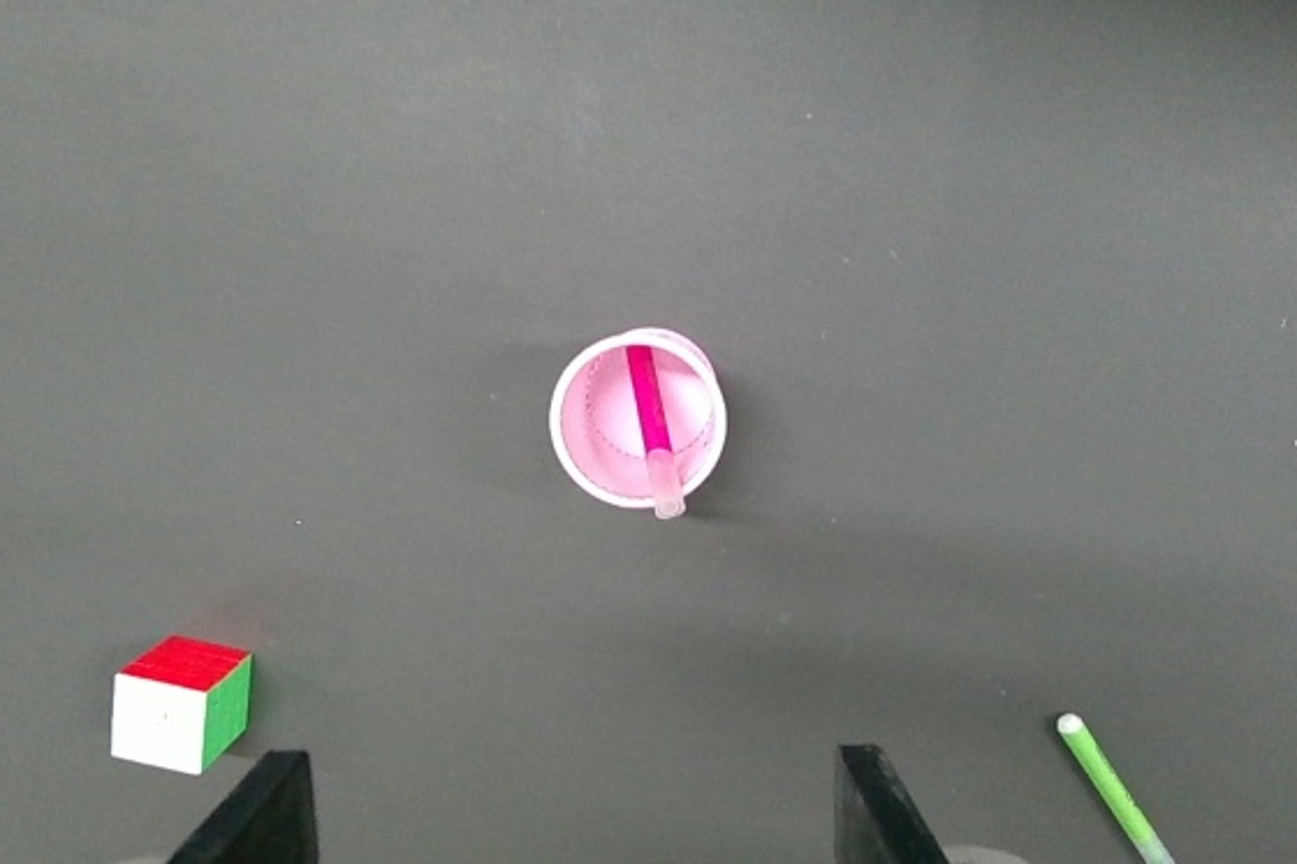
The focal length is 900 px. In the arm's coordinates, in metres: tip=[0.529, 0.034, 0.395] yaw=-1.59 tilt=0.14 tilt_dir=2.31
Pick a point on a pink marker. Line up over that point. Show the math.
Pink marker: pixel (665, 487)
Where the gripper would land: (673, 479)
Error right in the picture ≈ -0.004 m
Error up in the picture ≈ -0.003 m
Picture right, in the arm's axes = (cos(yaw), sin(yaw)) = (cos(-1.59), sin(-1.59)) = (-0.019, -1.000)
Picture up, in the arm's axes = (-sin(yaw), cos(yaw)) = (1.000, -0.019)
Move = error right · picture right + error up · picture up = -0.004 · (-0.019, -1.000) + (-0.003) · (1.000, -0.019) = (-0.003, 0.004) m
Target = tip + move = (0.529, 0.034) + (-0.003, 0.004) = (0.526, 0.038) m
Length of the move = √((-0.003)² + 0.004²) = 0.005 m
Lined up before the move (within 0.02 m)? 0.005 < 0.02, so yes
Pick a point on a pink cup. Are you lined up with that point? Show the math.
Pink cup: pixel (594, 411)
Where the gripper would land: (673, 479)
Error right in the picture ≈ -0.052 m
Error up in the picture ≈ 0.028 m
Picture right, in the arm's axes = (cos(yaw), sin(yaw)) = (cos(-1.59), sin(-1.59)) = (-0.019, -1.000)
Picture up, in the arm's axes = (-sin(yaw), cos(yaw)) = (1.000, -0.019)
Move = error right · picture right + error up · picture up = -0.052 · (-0.019, -1.000) + 0.028 · (1.000, -0.019) = (0.029, 0.051) m
Target = tip + move = (0.529, 0.034) + (0.029, 0.051) = (0.558, 0.085) m
Length of the move = √(0.029² + 0.051²) = 0.059 m
Lined up (within 0.02 m)? 0.059 ≥ 0.02, so no
